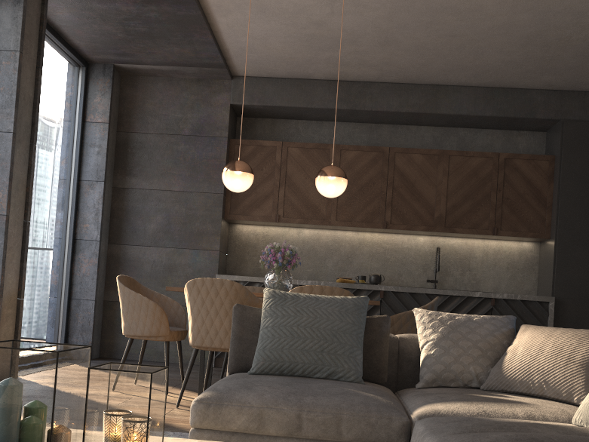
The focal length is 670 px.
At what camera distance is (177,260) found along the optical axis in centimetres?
695

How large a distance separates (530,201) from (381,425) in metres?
5.08

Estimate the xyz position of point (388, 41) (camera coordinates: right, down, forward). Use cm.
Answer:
(82, -156, 600)

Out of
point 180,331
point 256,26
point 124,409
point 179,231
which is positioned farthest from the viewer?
point 179,231

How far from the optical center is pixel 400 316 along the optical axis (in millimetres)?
4510

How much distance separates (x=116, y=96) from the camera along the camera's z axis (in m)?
7.13

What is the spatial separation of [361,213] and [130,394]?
5.70 meters

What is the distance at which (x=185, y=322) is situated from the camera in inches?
200

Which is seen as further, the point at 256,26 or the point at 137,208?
the point at 137,208

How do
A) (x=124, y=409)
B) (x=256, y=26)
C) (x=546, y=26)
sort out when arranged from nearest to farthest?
(x=124, y=409), (x=546, y=26), (x=256, y=26)

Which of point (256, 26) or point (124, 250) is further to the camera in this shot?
point (124, 250)

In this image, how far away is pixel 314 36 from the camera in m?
6.01

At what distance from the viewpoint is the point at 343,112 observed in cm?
715

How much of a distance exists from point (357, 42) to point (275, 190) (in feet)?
5.90

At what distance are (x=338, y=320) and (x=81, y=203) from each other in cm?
440

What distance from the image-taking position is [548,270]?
6844mm

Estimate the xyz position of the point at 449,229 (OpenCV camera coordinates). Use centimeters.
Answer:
(161, 9, 696)

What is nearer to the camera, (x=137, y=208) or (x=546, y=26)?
(x=546, y=26)

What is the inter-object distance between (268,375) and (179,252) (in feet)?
13.6

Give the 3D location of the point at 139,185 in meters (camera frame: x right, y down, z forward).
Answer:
(-1.64, -0.37, 7.08)

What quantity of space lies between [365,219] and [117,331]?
286cm

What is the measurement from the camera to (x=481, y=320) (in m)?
3.24

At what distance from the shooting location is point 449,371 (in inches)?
119
